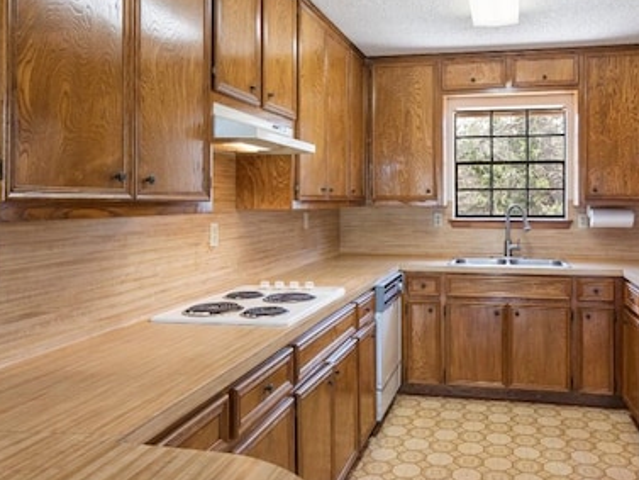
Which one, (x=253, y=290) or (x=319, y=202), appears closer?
(x=253, y=290)

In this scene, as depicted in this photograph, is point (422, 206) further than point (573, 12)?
Yes

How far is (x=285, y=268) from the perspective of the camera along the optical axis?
11.1 feet

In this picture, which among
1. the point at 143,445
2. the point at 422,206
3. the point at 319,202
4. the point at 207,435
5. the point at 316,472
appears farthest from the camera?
the point at 422,206

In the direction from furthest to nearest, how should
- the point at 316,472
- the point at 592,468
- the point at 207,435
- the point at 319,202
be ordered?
1. the point at 319,202
2. the point at 592,468
3. the point at 316,472
4. the point at 207,435

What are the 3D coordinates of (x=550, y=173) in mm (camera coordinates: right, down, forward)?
(1720, -491, 3880)

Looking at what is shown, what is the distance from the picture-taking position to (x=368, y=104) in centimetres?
400

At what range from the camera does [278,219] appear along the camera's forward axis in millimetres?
3367

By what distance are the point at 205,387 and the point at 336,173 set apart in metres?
2.19

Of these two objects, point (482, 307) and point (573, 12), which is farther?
point (482, 307)

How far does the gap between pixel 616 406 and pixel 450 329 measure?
113 centimetres

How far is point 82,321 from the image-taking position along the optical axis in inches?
74.6

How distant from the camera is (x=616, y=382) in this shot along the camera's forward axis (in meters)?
3.27

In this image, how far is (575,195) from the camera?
3638mm

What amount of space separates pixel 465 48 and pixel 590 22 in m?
0.90

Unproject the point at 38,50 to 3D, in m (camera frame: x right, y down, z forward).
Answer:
(-0.60, -0.42, 1.27)

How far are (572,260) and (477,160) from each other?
1.02 m

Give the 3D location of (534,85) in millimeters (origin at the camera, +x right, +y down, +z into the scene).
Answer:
(1496, -1072, 3594)

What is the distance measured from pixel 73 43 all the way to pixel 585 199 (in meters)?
3.19

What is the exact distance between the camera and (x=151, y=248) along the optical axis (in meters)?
2.25

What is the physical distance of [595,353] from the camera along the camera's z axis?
3297mm

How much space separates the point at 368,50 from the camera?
3827 millimetres

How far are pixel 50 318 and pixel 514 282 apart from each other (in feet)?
8.58
